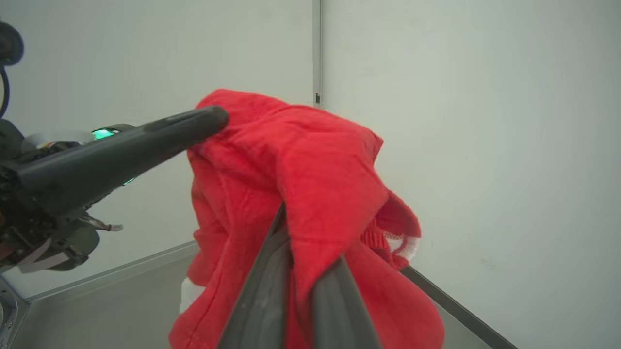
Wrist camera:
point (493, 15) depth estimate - 394 millimeters.
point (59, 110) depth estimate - 498 millimeters.
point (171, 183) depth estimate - 702 millimeters.
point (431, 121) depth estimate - 560 millimeters.
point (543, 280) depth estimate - 430 millimeters.
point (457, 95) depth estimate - 493 millimeters.
